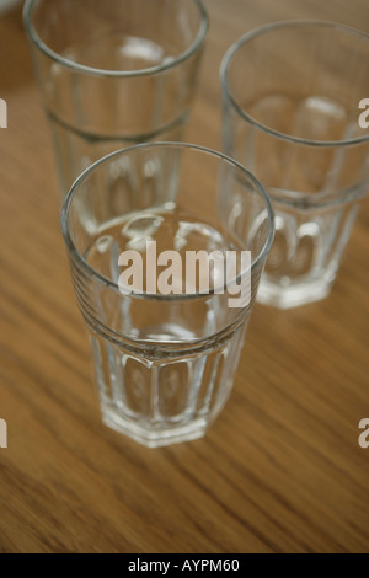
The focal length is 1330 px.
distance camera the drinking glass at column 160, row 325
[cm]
Looks like 63.8 centimetres.
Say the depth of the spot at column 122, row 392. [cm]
Estimated at 62.2 centimetres.
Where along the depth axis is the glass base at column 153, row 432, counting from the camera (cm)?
Its depth is about 62.4 centimetres.
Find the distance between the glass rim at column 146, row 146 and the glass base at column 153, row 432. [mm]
Estimated: 135 millimetres.
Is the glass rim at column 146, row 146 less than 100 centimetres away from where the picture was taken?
Yep
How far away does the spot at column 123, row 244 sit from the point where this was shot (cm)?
Maybe 62.6 centimetres.
